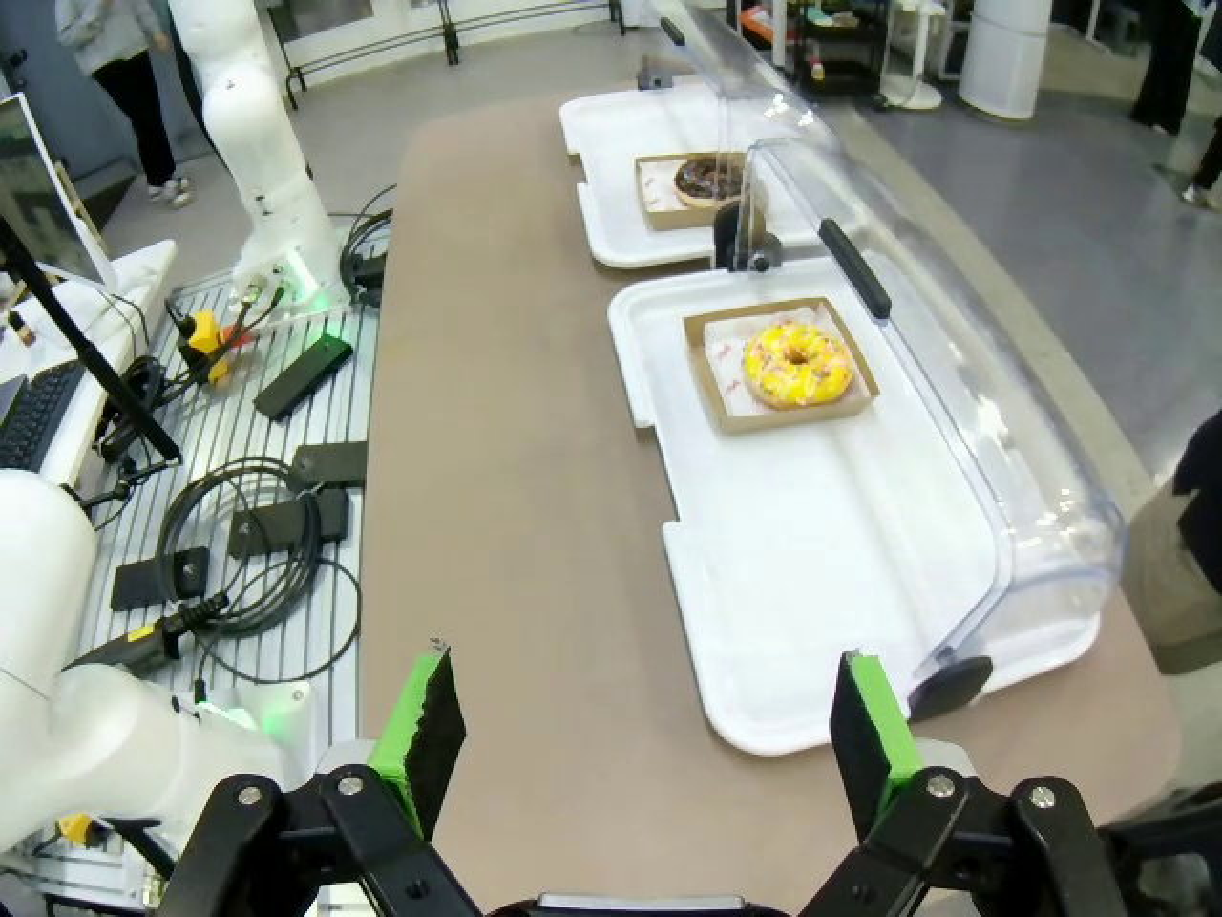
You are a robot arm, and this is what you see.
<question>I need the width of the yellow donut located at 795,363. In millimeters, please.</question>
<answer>approx. 93 mm</answer>
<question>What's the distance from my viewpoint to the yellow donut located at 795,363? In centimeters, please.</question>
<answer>approx. 58.8 cm</answer>
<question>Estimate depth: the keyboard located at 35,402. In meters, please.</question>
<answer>approx. 0.837 m</answer>
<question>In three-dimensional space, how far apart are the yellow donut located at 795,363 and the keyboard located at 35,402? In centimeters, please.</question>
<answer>approx. 112.4 cm</answer>
